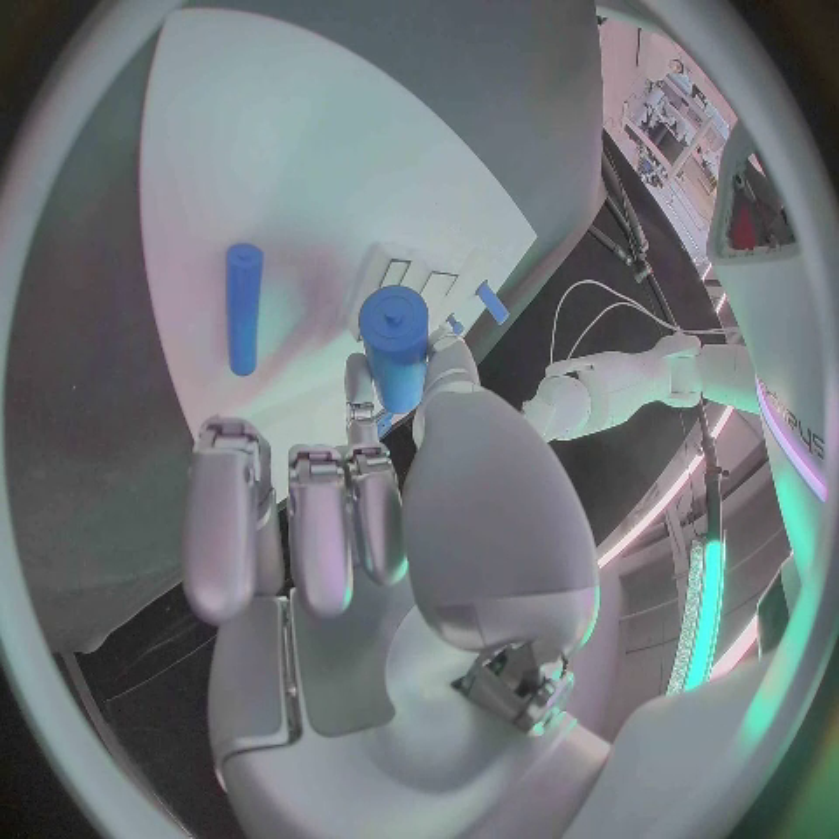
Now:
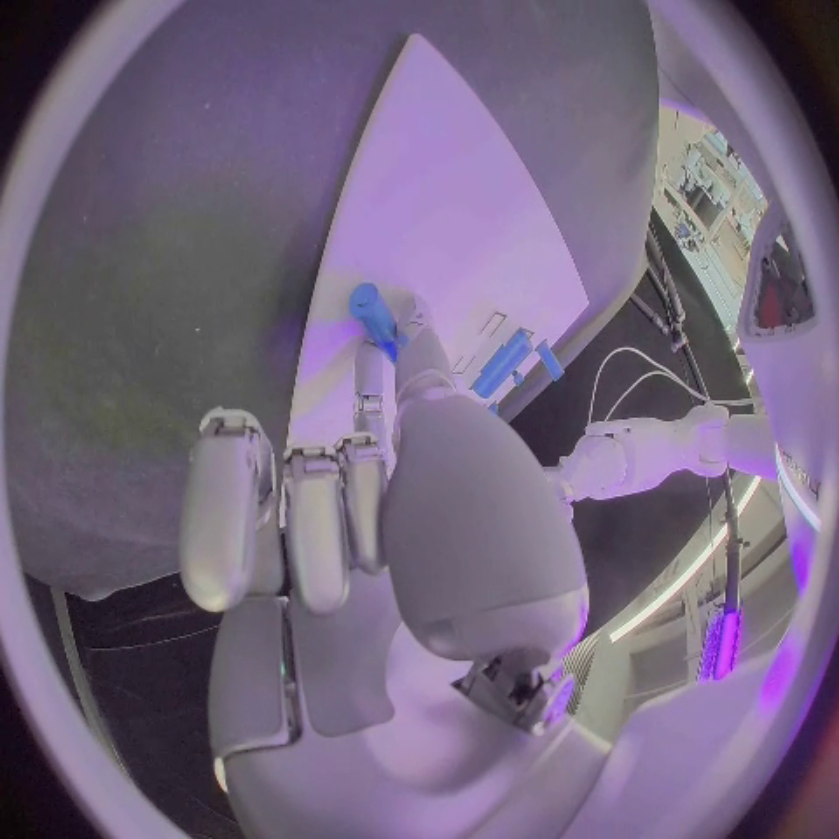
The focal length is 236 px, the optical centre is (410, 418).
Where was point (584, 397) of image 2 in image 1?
[543, 335]
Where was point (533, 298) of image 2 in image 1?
[458, 237]
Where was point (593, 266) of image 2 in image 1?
[534, 195]
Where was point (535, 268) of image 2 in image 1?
[449, 201]
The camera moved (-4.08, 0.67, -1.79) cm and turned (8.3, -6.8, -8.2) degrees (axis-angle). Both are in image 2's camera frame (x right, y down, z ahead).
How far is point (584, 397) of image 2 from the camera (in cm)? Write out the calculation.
In image 1: (543, 335)
Lens distortion: too large to triangulate
Depth ≈ 63.5 cm
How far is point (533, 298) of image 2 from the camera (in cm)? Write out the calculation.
In image 1: (458, 237)
Lens distortion: too large to triangulate
Depth ≈ 18.3 cm
